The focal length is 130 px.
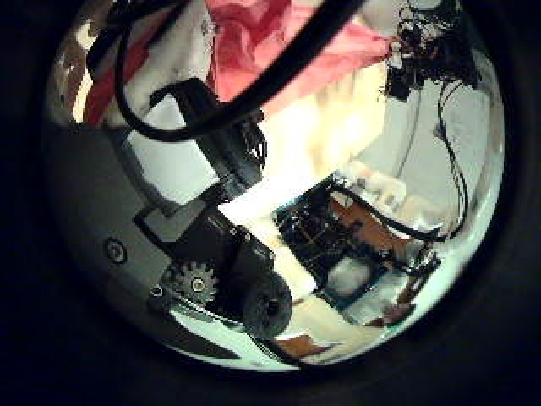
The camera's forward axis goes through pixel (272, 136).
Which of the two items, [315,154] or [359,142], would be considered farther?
[359,142]

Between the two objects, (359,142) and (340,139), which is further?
(359,142)

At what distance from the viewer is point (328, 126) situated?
0.372 meters

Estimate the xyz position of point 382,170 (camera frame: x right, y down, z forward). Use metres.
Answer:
(1.180, 0.352, 1.065)

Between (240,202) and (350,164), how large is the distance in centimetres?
46.9

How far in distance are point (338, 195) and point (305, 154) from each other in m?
1.192

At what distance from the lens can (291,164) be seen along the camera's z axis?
35.8 centimetres

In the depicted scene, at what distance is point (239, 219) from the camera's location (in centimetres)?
34.5

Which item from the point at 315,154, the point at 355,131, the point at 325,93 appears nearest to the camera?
the point at 325,93

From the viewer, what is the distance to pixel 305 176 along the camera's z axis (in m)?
0.404

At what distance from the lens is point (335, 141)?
0.414 meters

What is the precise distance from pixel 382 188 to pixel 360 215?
4.358ft

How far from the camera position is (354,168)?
483mm

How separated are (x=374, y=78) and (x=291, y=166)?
505 mm

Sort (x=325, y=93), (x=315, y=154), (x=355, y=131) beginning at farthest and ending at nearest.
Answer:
(x=355, y=131) > (x=315, y=154) > (x=325, y=93)

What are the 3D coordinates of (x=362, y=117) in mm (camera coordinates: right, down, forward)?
(367, -79, 451)

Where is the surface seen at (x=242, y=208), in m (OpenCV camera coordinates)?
(-0.087, 0.209, 0.336)

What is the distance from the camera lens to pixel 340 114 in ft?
1.251

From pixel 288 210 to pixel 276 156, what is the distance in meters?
0.337

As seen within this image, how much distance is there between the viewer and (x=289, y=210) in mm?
518

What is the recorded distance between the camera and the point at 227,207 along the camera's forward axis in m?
0.311

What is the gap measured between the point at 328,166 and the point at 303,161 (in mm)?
140
